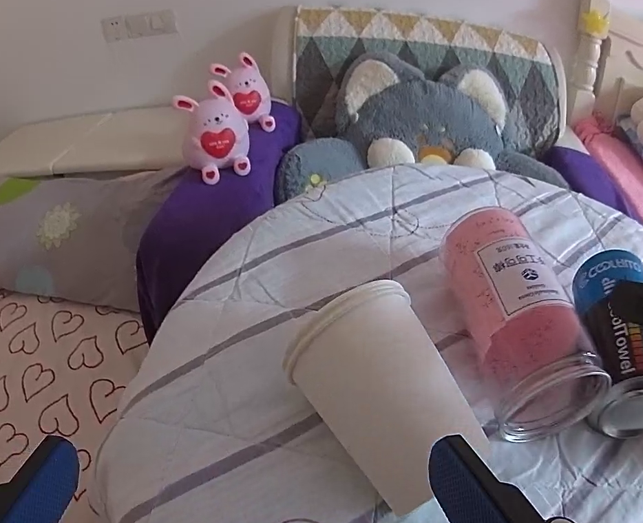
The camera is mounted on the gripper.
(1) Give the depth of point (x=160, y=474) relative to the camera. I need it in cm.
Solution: 18.1 centimeters
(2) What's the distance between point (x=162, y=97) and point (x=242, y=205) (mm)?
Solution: 843 millimeters
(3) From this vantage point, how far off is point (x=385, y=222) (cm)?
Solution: 34.9 centimeters
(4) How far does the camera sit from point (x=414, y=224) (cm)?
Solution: 35.0 centimeters
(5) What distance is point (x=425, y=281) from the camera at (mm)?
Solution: 297 millimeters
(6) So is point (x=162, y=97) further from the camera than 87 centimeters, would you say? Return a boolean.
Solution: True
